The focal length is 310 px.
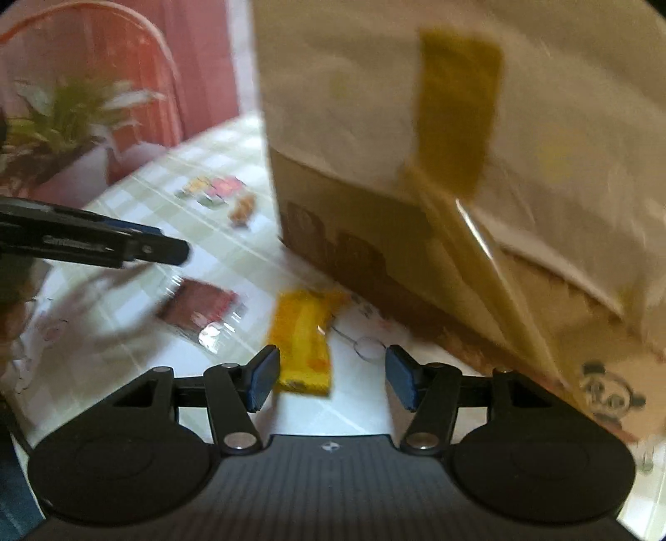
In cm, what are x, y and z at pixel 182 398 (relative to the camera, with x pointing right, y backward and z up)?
(-4.5, -8.1, -3.7)

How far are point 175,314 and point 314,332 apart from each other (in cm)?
10.2

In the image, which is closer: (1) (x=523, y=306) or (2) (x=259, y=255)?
(1) (x=523, y=306)

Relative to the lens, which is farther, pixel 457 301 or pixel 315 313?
pixel 315 313

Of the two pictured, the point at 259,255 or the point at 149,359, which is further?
the point at 259,255

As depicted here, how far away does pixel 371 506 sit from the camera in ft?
0.130

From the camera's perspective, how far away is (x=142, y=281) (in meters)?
0.221

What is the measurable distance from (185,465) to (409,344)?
0.508ft

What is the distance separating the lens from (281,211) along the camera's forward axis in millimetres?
207

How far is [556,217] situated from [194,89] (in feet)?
1.717

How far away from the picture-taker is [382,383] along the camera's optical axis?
6.52 inches

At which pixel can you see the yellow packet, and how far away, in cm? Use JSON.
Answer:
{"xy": [304, 341], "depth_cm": 17.6}

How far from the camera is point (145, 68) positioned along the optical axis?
1.047 ft

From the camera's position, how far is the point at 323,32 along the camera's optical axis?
9.4 cm

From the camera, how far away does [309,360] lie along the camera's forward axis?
0.551 ft

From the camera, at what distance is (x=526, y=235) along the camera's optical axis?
0.091 meters

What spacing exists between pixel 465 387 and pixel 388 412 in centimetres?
8.0

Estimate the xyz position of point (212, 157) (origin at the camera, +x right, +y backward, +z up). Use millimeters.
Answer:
(-154, -362, 153)
